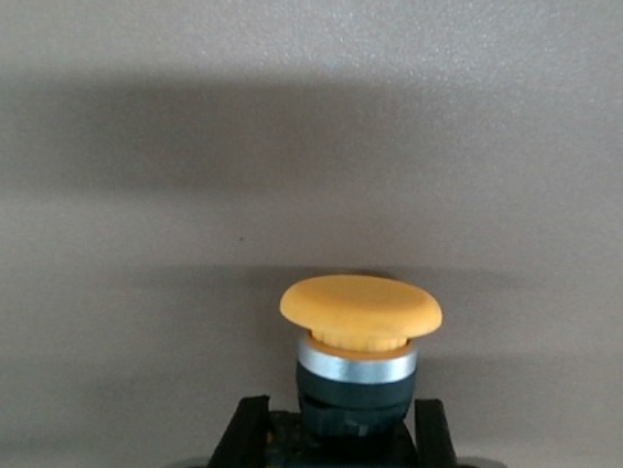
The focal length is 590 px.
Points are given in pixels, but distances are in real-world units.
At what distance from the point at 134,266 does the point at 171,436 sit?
51 mm

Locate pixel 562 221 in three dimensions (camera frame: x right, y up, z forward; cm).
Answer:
(6.9, 0.3, 15.6)

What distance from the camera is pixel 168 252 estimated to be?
0.161m

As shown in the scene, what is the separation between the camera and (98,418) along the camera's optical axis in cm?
17.2

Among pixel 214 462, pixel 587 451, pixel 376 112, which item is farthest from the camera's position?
pixel 587 451

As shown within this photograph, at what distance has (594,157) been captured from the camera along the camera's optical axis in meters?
0.152

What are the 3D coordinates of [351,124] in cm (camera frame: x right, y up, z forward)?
(1.0, 2.8, 15.1)

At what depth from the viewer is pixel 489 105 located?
0.490 ft

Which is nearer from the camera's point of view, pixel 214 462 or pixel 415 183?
pixel 214 462

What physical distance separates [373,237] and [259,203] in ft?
0.103

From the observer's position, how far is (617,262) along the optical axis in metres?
0.159

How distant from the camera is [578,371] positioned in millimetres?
167

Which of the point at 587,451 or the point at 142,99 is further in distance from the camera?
the point at 587,451

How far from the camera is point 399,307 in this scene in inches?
5.42

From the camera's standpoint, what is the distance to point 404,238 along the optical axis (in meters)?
0.158

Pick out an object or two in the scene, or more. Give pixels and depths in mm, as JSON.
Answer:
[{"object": "button", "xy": [361, 371], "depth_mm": 132}]

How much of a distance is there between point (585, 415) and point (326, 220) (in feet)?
0.323
